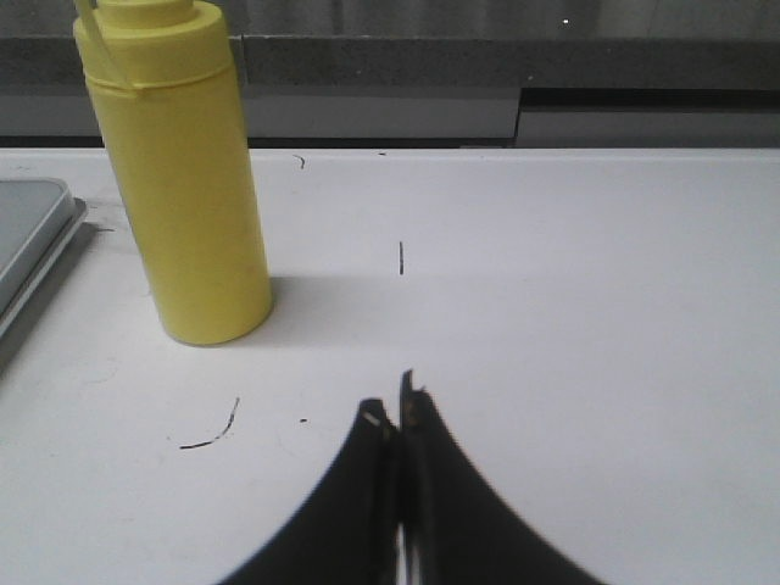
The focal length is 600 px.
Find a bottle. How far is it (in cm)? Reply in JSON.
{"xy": [183, 195], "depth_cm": 27.0}
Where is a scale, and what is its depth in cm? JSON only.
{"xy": [31, 237], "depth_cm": 34.7}
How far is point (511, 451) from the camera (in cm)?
27.5
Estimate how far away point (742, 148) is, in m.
0.535
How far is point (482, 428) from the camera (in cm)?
28.5
